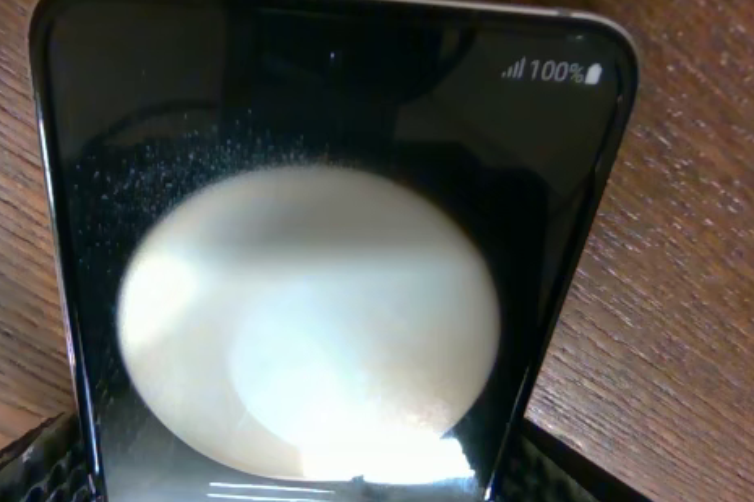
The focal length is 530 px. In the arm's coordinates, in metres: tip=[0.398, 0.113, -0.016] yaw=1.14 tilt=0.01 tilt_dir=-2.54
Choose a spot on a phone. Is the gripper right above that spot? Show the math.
Phone: pixel (320, 222)
Going straight down, the gripper lands at: (298, 442)
Offset right in the picture: about 0.003 m
Offset up in the picture: about 0.046 m
Picture right, in the arm's axes = (cos(yaw), sin(yaw)) = (cos(1.14), sin(1.14)) = (0.418, 0.909)
Picture up, in the arm's axes = (-sin(yaw), cos(yaw)) = (-0.909, 0.418)
Move = offset right * picture right + offset up * picture up = 0.003 * (0.418, 0.909) + 0.046 * (-0.909, 0.418) = (-0.041, 0.022) m
New position = tip + move = (0.398, 0.113) + (-0.041, 0.022) = (0.357, 0.135) m
Length of the move = sqrt((-0.041)^2 + 0.022^2) = 0.047 m
Lined up (within 0.02 m)? 0.047 >= 0.02, so no
